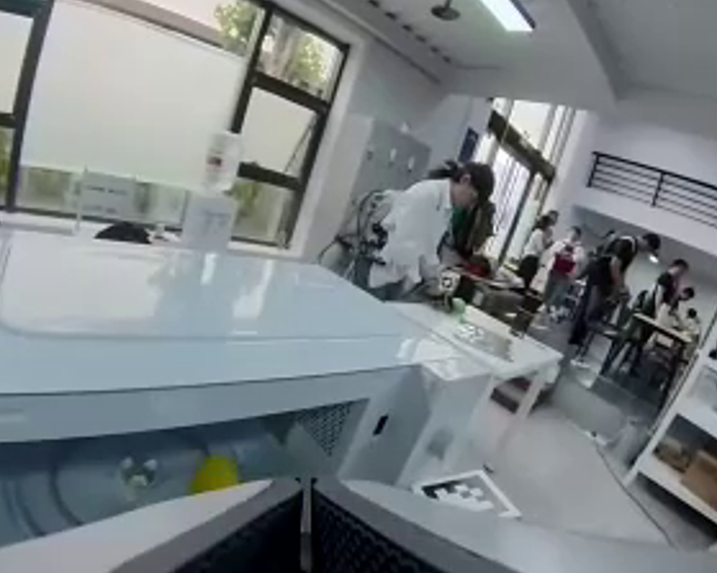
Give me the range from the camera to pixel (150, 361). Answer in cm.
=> The depth is 20.5 cm.
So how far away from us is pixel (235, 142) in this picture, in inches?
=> The depth is 100.9 in.
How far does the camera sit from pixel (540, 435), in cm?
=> 269.4 cm from the camera.
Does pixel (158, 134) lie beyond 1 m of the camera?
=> yes
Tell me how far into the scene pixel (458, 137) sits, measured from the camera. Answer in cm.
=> Estimated at 467.6 cm.
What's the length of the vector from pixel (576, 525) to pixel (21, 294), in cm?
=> Around 250.0 cm.
